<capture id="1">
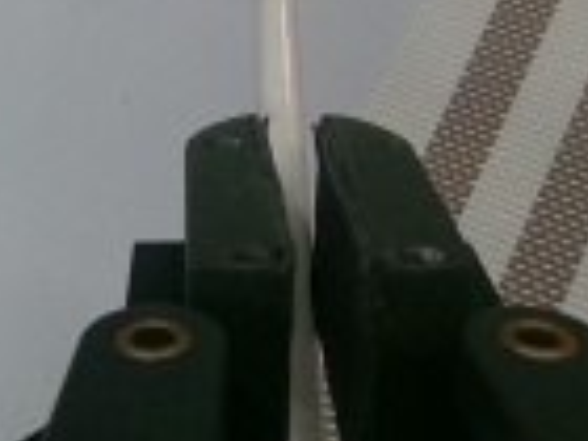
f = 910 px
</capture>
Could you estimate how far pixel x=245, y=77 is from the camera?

Roughly 19.4 cm

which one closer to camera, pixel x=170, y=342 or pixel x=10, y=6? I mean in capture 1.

Pixel x=170, y=342

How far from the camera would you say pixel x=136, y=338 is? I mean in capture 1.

Roughly 7.4 cm

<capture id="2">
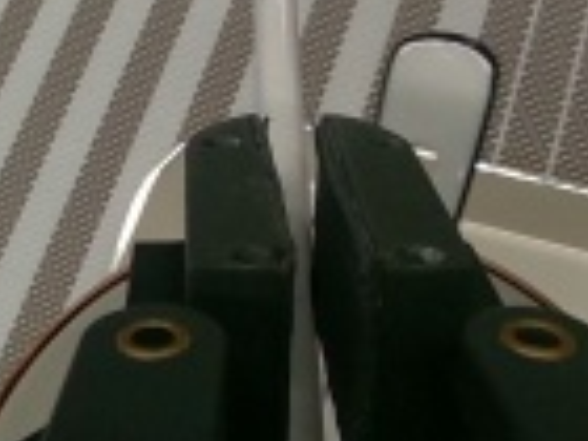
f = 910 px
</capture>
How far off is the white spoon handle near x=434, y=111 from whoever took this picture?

Roughly 14.3 cm

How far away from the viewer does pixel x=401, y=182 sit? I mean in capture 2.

Roughly 9.1 cm

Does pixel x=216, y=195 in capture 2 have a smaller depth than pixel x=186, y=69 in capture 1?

Yes

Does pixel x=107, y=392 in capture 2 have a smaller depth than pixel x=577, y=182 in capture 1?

Yes

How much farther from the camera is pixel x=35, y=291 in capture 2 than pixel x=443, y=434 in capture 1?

15.3 cm

